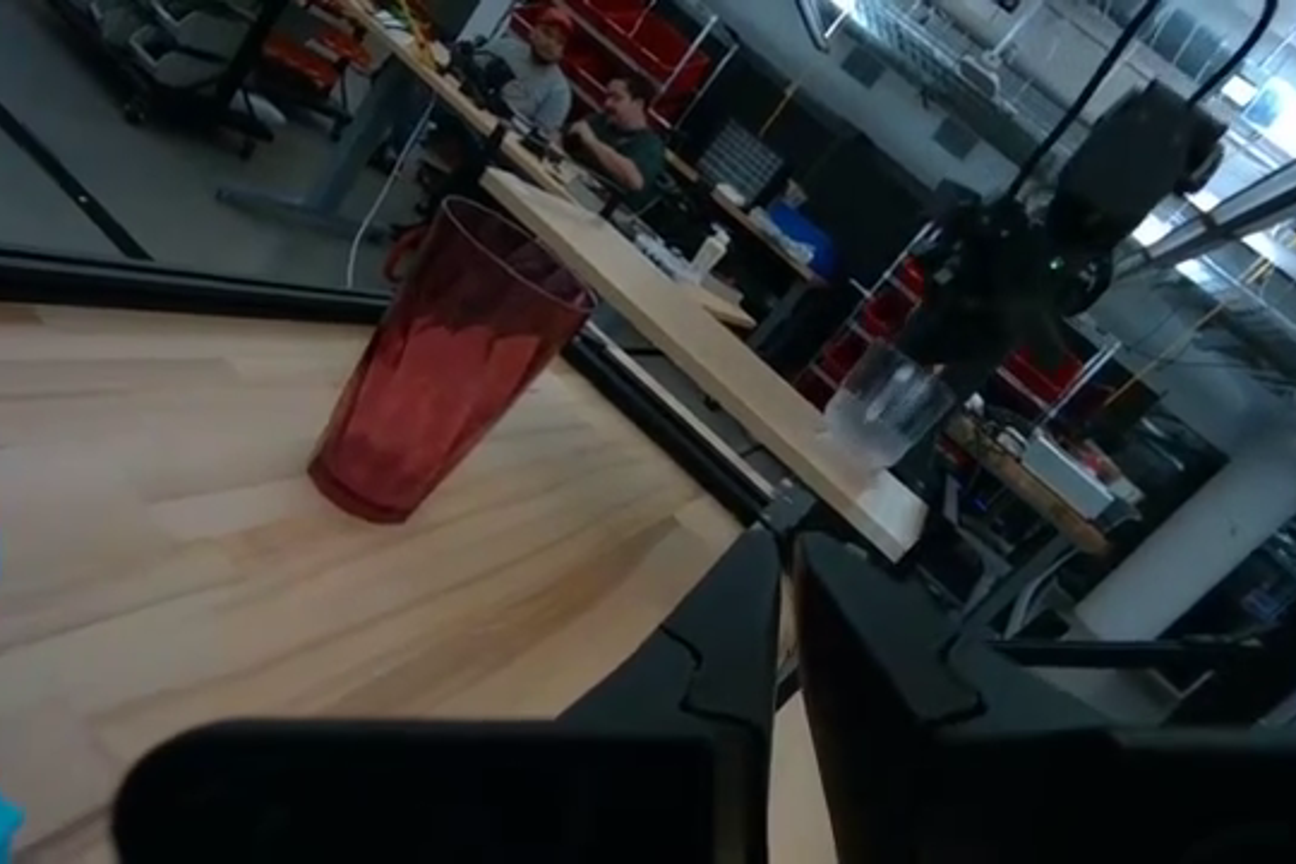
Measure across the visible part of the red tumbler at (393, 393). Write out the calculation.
Physical span ≈ 17.0 cm
Edge pixels: (315, 481), (531, 239)
Span in the image = sqrt((531 - 315)^2 + (481 - 239)^2) = 324 px
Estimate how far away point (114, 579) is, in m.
0.287
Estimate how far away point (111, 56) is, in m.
2.880
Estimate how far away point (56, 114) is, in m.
2.450
